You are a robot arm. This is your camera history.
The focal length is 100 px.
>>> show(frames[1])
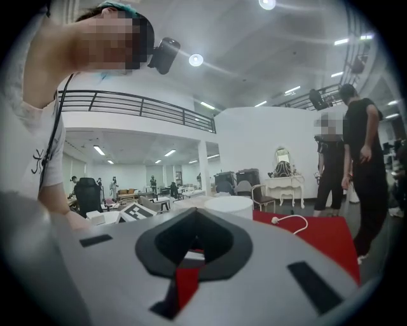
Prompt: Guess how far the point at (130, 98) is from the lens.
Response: About 2.08 m from the camera.

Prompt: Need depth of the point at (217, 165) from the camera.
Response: The point at (217, 165) sits about 4.77 m away.

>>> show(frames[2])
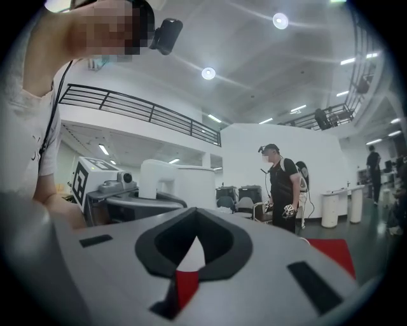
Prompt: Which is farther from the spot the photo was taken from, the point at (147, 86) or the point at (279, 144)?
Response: That would be the point at (147, 86).

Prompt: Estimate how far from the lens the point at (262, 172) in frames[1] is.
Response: About 2.34 m.

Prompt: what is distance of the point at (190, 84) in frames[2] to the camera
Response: The depth is 3.12 m.

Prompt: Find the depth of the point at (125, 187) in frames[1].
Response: 4.49 m from the camera.

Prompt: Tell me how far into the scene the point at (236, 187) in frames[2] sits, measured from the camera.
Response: I'd estimate 2.73 m.

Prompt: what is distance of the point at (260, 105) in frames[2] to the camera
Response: Roughly 3.87 m.

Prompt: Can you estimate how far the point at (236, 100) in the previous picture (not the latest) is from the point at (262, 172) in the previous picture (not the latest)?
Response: ~3.96 m

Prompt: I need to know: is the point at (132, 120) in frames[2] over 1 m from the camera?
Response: Yes.

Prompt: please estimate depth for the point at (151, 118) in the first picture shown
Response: Roughly 2.34 m from the viewpoint.

